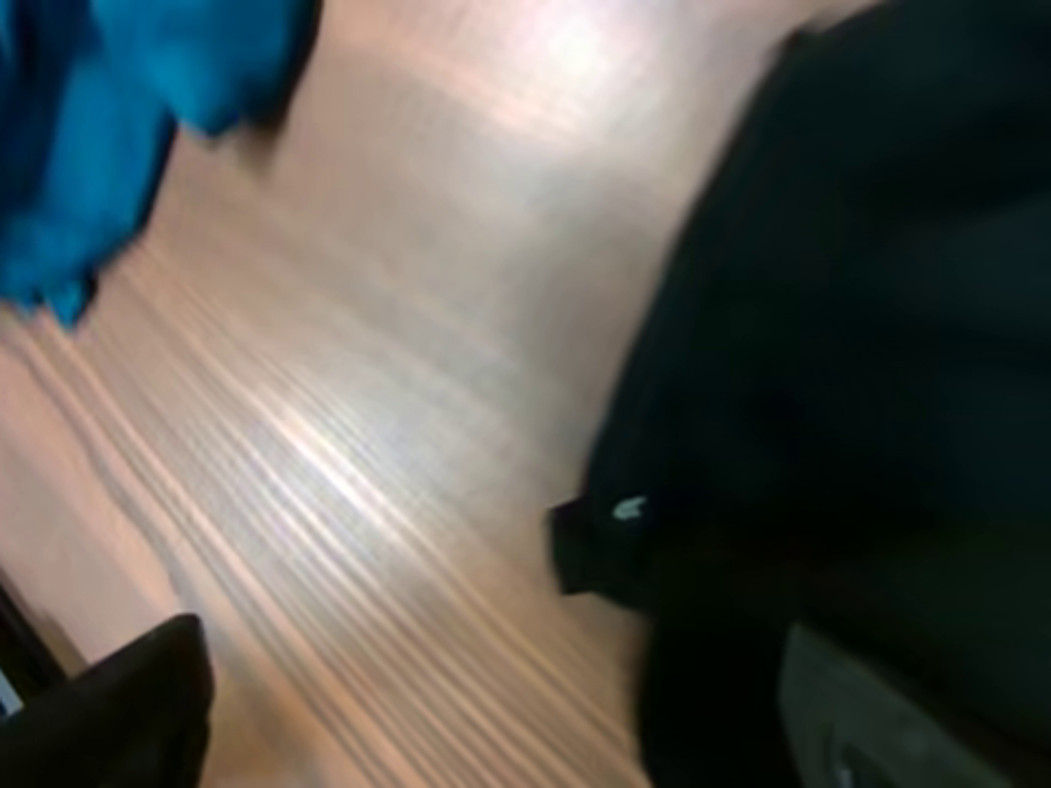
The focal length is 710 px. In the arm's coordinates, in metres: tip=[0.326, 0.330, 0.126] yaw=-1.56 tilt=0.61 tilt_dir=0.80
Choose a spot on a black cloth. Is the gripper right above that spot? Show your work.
Black cloth: at (905, 458)
Where the gripper would land: (695, 514)
Gap right in the image ~ 0.050 m
Gap up in the image ~ 0.018 m
Image right, in the arm's axes = (cos(yaw), sin(yaw)) = (cos(-1.56), sin(-1.56)) = (0.011, -1.000)
Image up, in the arm's axes = (-sin(yaw), cos(yaw)) = (1.000, 0.011)
Move = gap right * image right + gap up * image up = 0.050 * (0.011, -1.000) + 0.018 * (1.000, 0.011) = (0.019, -0.050) m
New position = tip + move = (0.326, 0.330) + (0.019, -0.050) = (0.345, 0.280) m
Length of the move = sqrt(0.019**2 + (-0.050)**2) = 0.053 m
Lined up (within 0.02 m)? 0.053 >= 0.02, so no
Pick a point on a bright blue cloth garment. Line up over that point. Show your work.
Bright blue cloth garment: at (9, 141)
Where the gripper would land: (695, 514)
Gap right in the image ~ -0.336 m
Gap up in the image ~ 0.154 m
Image right, in the arm's axes = (cos(yaw), sin(yaw)) = (cos(-1.56), sin(-1.56)) = (0.011, -1.000)
Image up, in the arm's axes = (-sin(yaw), cos(yaw)) = (1.000, 0.011)
Move = gap right * image right + gap up * image up = -0.336 * (0.011, -1.000) + 0.154 * (1.000, 0.011) = (0.150, 0.338) m
New position = tip + move = (0.326, 0.330) + (0.150, 0.338) = (0.476, 0.668) m
Length of the move = sqrt(0.150**2 + 0.338**2) = 0.370 m
Lined up before moving (within 0.02 m)? 0.370 >= 0.02, so no
